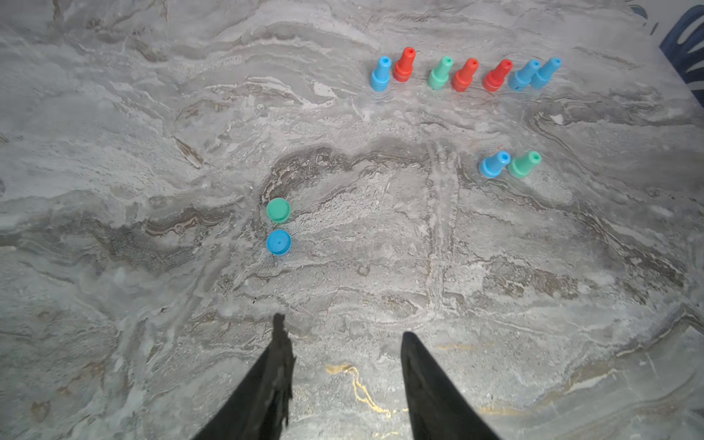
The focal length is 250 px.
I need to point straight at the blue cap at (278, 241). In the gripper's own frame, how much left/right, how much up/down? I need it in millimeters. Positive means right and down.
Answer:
[-73, 63]
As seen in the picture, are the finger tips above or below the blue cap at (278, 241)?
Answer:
below
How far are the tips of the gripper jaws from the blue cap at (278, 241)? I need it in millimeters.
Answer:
187
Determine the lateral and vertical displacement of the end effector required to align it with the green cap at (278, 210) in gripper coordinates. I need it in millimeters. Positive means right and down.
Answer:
[-77, 41]
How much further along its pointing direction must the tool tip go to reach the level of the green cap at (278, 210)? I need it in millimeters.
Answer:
185
